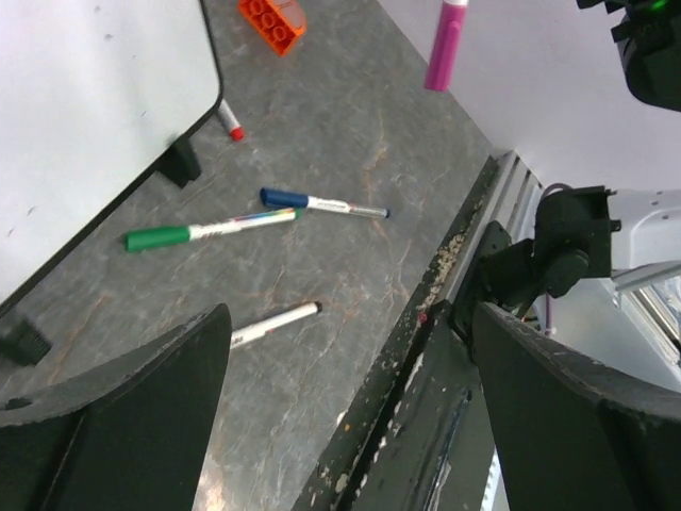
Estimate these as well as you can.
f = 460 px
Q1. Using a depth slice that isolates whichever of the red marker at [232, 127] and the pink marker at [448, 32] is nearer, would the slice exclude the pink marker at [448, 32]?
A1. No

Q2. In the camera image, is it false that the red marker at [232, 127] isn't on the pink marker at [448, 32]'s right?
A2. No

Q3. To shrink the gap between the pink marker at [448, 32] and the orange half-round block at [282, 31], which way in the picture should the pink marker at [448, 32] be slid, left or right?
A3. Left

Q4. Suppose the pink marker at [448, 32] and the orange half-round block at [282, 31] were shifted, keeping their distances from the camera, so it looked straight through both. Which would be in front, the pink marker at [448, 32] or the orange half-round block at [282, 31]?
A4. The pink marker

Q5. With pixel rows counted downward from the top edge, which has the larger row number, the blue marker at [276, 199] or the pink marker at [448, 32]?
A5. The blue marker

